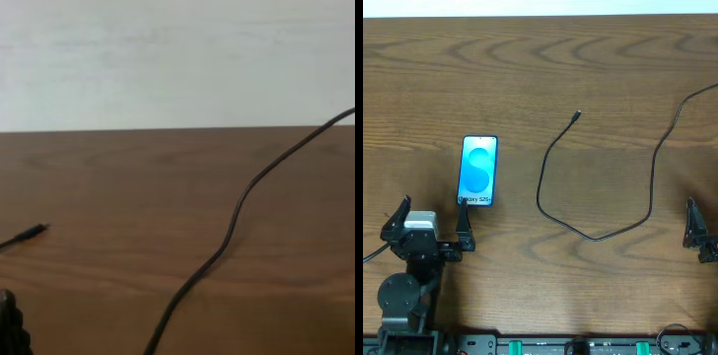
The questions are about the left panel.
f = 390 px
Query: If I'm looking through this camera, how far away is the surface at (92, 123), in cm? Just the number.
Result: 65.8
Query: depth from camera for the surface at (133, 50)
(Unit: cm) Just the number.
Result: 58.8
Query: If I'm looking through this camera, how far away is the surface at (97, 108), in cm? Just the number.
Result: 64.4
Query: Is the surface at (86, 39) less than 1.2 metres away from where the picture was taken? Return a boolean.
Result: true
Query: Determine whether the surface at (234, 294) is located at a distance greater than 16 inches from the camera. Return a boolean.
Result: false
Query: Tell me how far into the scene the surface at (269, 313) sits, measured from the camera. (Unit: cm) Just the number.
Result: 30.0
